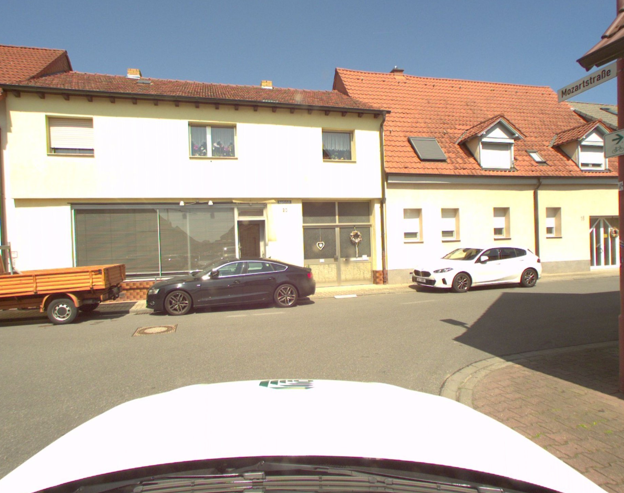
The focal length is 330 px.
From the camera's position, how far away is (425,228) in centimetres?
1366

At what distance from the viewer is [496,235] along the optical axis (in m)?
15.0

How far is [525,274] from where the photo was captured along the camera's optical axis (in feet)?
38.6

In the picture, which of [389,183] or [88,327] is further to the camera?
[389,183]

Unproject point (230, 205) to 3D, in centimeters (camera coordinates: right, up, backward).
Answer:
(-286, 140, -1148)

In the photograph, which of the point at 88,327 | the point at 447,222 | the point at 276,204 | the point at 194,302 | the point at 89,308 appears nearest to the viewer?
the point at 88,327

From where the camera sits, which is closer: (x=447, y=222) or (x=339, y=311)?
(x=339, y=311)

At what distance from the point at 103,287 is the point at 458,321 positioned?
788cm

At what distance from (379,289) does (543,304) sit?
489 cm

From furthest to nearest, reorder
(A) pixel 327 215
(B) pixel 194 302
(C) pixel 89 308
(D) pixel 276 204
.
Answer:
(A) pixel 327 215 > (D) pixel 276 204 > (C) pixel 89 308 > (B) pixel 194 302

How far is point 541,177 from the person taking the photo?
14.9 m

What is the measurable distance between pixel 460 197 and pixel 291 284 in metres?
8.65

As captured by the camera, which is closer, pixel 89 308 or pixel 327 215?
pixel 89 308

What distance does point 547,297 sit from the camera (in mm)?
9256

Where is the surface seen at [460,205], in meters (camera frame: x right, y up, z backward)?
(5.98, 1.61, -14.14)

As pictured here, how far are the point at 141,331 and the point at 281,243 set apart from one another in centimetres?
645

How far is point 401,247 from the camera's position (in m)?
13.3

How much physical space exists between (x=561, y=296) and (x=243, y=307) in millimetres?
8434

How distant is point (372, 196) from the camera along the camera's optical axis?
1289cm

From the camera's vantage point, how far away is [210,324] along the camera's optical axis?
21.6 ft

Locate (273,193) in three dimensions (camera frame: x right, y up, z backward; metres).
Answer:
(-1.38, 1.86, -11.76)

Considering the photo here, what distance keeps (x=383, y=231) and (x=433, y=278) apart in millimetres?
2823

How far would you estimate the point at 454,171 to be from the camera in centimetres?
1390
